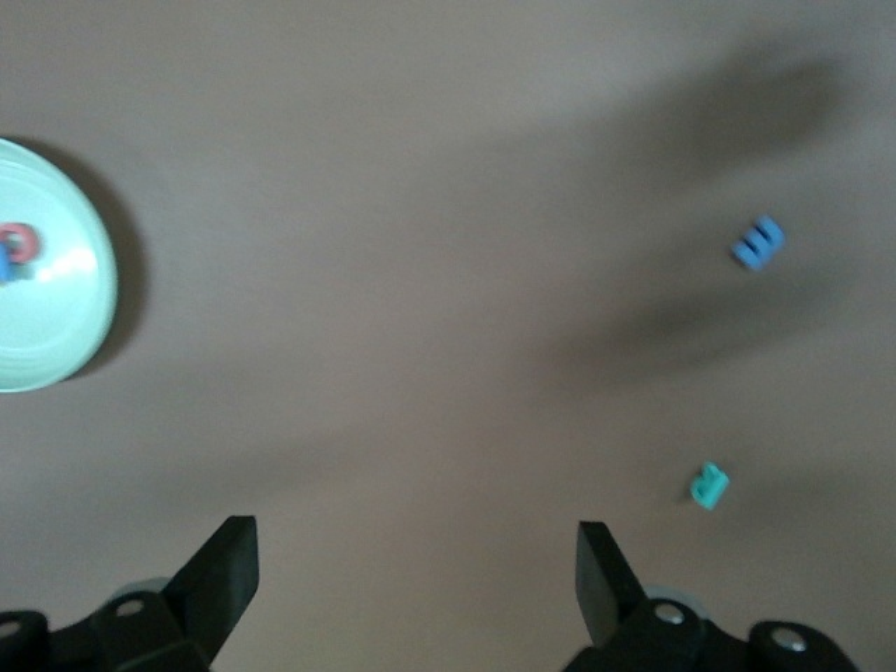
[request] Work out how much the end effector should move sideways and vertically to point at the green plate @ (58, 308). (in millimetres) Roughly is fine. Format: JSON Positive means right and down.
[reply] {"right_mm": -311, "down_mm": -65}
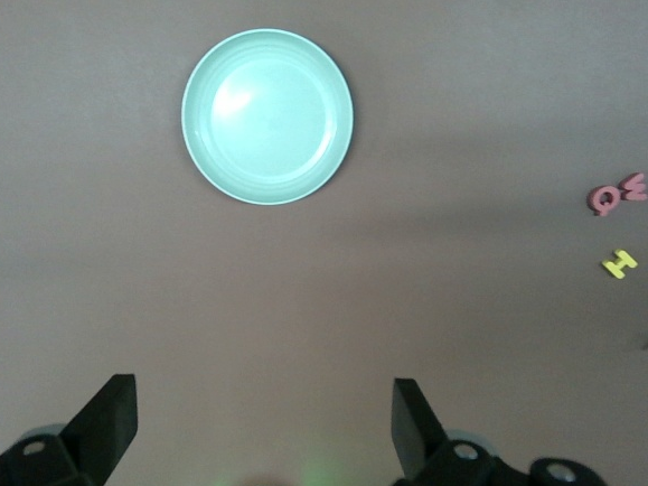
[request] Work out how much the end effector should move sideways and vertically to point at the pale green plate @ (265, 99). (in millimetres) Roughly is fine. Format: JSON Positive means right and down.
[reply] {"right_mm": -23, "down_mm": -193}
